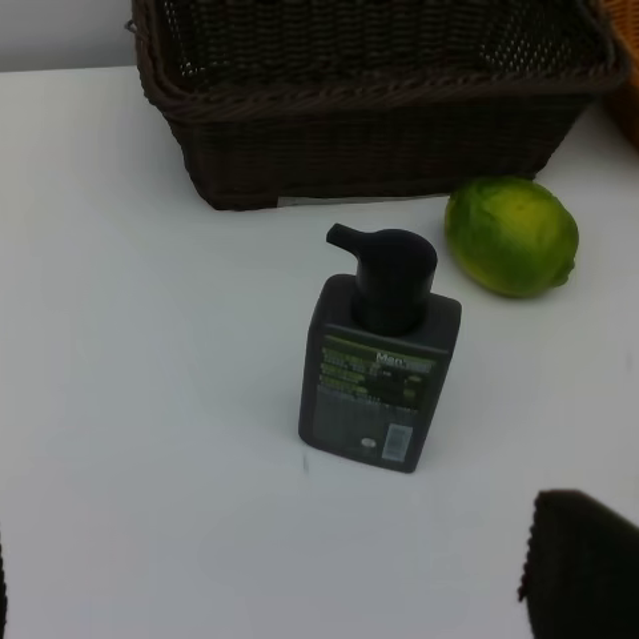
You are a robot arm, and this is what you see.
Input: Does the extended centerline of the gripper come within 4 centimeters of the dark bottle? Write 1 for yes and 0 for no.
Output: 0
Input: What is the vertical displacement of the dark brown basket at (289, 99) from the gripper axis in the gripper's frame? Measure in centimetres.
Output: 1.4 up
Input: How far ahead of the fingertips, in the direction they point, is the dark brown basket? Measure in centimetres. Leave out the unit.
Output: 36.8
